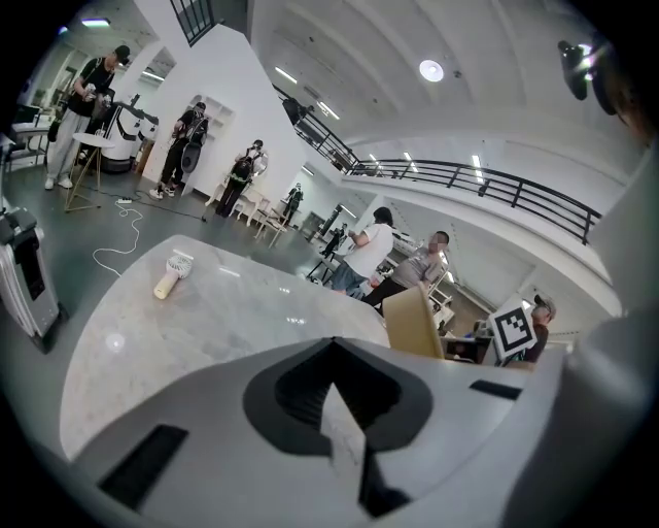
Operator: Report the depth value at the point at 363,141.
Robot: 4846 millimetres
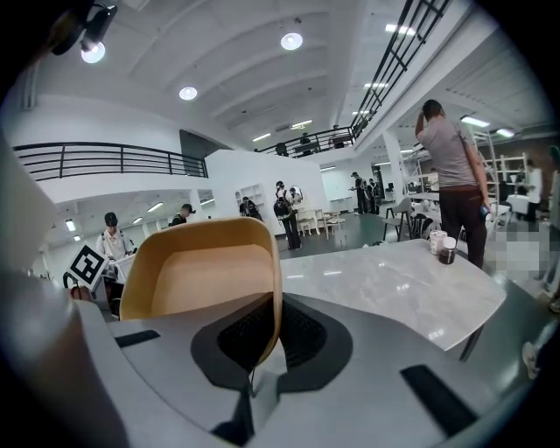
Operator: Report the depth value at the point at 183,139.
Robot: 3766 millimetres
